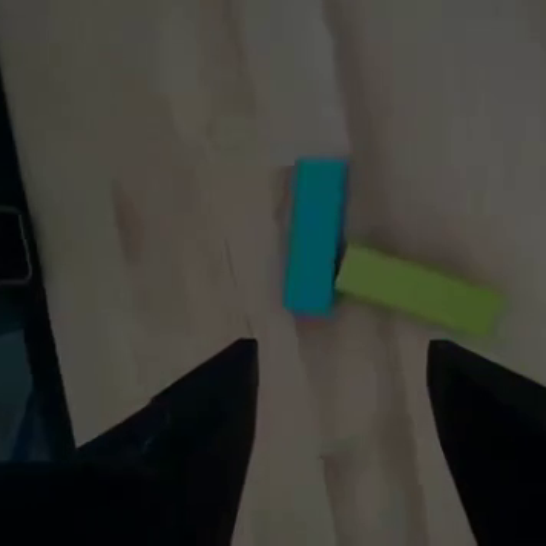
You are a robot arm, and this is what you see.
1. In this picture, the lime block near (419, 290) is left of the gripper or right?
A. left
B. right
B. right
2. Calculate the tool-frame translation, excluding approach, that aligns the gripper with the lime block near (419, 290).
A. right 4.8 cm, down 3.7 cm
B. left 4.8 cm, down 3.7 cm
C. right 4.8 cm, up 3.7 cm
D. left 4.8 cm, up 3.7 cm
A. right 4.8 cm, down 3.7 cm
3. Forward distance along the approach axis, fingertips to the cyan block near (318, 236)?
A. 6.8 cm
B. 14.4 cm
B. 14.4 cm
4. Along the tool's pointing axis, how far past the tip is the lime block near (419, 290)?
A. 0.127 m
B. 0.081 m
A. 0.127 m
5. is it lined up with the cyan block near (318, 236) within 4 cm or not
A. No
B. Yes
B. Yes
